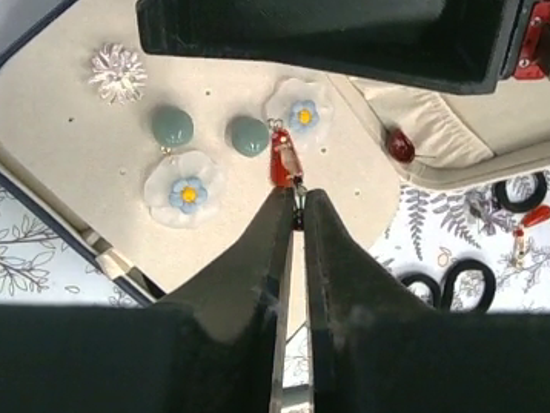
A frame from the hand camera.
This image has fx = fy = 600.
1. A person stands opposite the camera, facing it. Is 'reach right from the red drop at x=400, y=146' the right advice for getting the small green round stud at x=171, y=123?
Yes.
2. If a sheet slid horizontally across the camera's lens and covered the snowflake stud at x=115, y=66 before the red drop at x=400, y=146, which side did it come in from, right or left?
Left.
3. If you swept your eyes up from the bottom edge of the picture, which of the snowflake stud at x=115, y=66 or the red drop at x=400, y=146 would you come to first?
The red drop.
